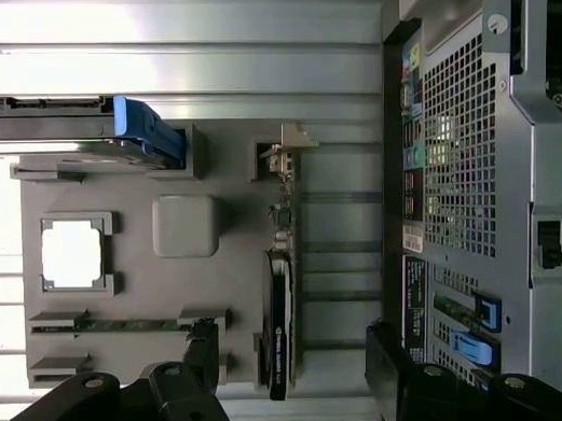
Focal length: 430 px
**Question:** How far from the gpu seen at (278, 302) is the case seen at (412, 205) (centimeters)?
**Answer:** About 12.3 cm

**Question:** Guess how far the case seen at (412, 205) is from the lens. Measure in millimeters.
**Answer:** About 308 mm

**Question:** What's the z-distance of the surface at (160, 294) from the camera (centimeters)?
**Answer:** About 33.0 cm

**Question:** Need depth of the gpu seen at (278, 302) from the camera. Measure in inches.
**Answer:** About 10.2 in

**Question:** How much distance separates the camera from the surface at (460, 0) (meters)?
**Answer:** About 0.274 m

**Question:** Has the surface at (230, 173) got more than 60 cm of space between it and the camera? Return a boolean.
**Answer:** False

